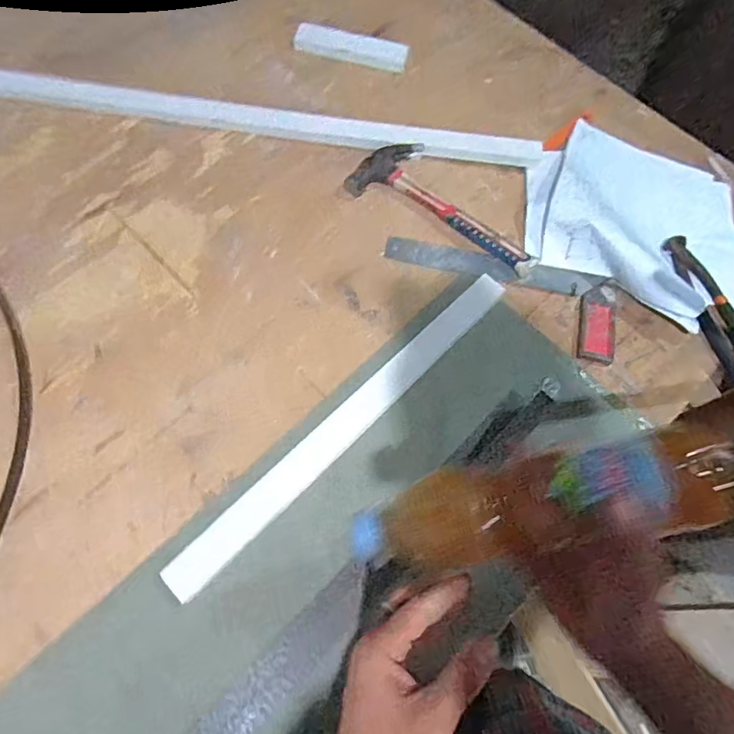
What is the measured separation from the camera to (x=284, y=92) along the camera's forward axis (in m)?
0.753

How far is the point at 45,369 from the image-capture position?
23.60 inches

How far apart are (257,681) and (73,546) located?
237 millimetres

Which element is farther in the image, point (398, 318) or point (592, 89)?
point (592, 89)

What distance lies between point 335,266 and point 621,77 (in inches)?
68.87

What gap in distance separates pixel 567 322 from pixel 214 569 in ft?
1.642

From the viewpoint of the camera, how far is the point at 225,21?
0.793 meters

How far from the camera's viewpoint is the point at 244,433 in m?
0.584

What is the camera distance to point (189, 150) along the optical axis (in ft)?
2.380

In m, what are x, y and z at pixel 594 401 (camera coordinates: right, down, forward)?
(0.267, 0.040, 0.598)

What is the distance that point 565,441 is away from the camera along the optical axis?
0.585 meters

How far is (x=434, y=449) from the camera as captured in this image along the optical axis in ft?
1.894

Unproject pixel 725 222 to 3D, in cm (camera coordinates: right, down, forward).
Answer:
(48.7, -19.6, 69.0)

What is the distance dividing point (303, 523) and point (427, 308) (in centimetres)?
29.2

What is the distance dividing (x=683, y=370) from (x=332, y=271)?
1.492ft

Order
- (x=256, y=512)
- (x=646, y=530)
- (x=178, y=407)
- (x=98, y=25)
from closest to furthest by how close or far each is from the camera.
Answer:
(x=646, y=530) → (x=256, y=512) → (x=178, y=407) → (x=98, y=25)

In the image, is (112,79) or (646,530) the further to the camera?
(112,79)

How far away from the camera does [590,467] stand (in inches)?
12.40

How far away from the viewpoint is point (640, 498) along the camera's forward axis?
0.304 m

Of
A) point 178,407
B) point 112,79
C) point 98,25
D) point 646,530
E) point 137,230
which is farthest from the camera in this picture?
point 98,25

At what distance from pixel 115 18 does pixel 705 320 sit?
39.77 inches

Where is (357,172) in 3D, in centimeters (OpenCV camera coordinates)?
(-1.3, -26.6, 69.6)

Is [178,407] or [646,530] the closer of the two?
[646,530]
